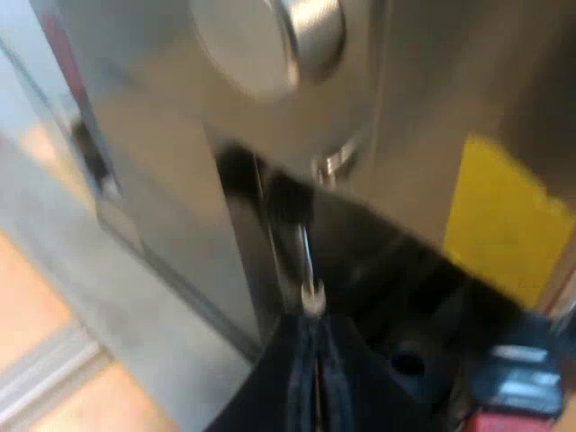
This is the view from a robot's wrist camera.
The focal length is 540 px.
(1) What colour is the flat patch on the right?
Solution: The flat patch on the right is yellow.
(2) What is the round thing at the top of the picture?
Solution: A round metal knob.
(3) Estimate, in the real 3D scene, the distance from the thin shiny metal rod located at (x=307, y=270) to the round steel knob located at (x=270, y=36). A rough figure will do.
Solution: 7 inches
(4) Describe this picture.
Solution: A blurry, tilted close-up shows a shiny metal appliance with a round knob, a thin metal rod below it, a yellow patch on the right and dark gripper fingers at the bottom.
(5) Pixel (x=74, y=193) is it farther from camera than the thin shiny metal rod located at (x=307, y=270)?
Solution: yes
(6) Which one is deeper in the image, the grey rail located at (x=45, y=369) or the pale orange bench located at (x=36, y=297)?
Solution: the pale orange bench
